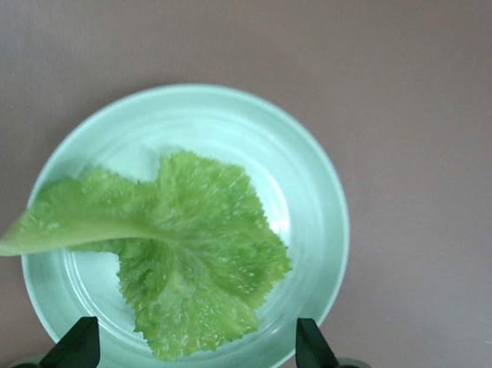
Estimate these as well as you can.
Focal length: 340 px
Input: Looking down the gripper's axis, how far ahead of the tips is the pale mint green plate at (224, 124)?
Output: 4.9 cm
Input: In the wrist camera image, what side-to-side and up-down translation aligns the tool tip with the pale mint green plate?
Output: right: 1.4 cm / up: 11.1 cm
